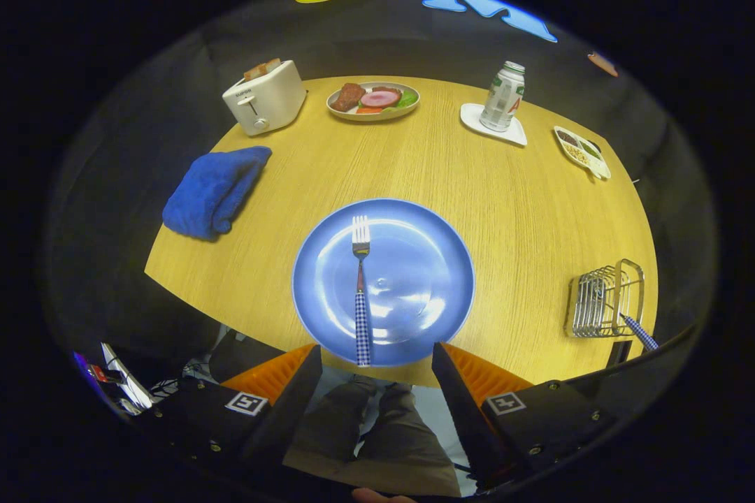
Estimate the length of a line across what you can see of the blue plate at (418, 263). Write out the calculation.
Physical size ≈ 21.0 cm
Edges: (292, 282), (474, 282)
Apparent size = 474 - 292 = 182 px
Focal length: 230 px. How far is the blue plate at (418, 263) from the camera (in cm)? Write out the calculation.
Depth = focal length · physical size / apparent size = 230 · 21.0 / 182 = 26.5 cm
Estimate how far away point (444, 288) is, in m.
0.261
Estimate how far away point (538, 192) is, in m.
0.303
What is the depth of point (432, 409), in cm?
88.4
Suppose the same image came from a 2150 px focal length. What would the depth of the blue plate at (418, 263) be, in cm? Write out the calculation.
Depth = focal length · physical size / apparent size = 2150 · 21.0 / 182 = 248.1 cm
